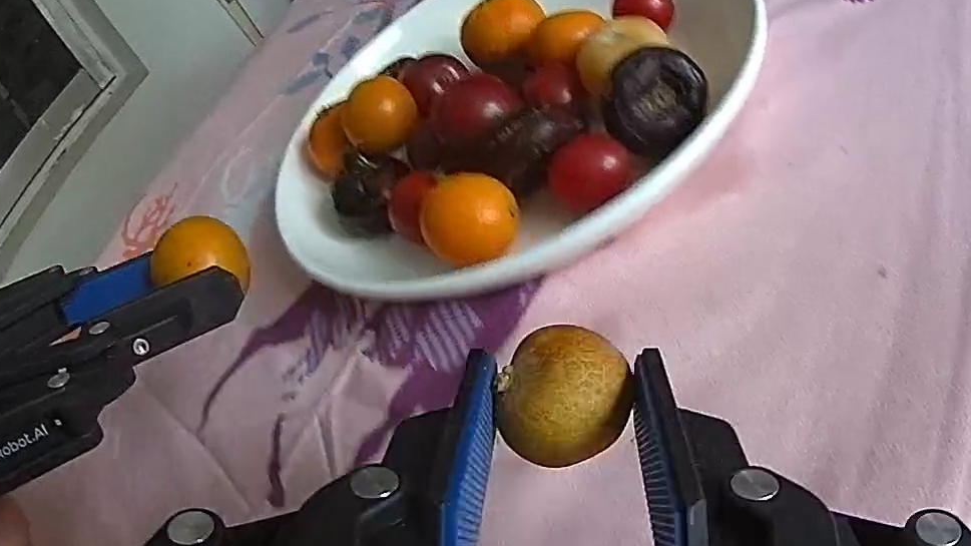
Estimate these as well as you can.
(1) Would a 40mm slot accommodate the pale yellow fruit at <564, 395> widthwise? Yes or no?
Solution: yes
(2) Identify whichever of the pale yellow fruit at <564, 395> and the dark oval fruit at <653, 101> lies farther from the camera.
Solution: the dark oval fruit
